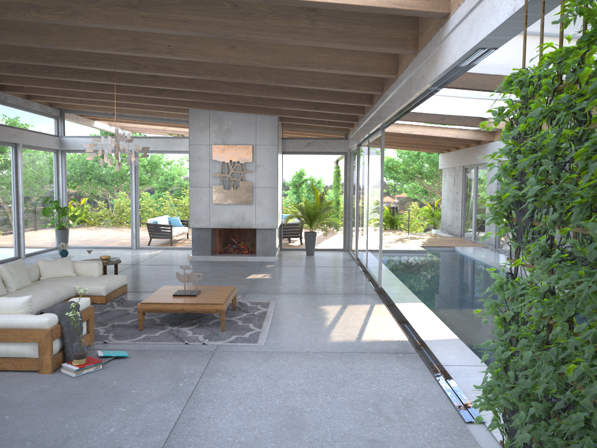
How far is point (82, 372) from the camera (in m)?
4.859
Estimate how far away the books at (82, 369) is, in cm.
488.3
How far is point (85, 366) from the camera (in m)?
4.870
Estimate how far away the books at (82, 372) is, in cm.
487.1
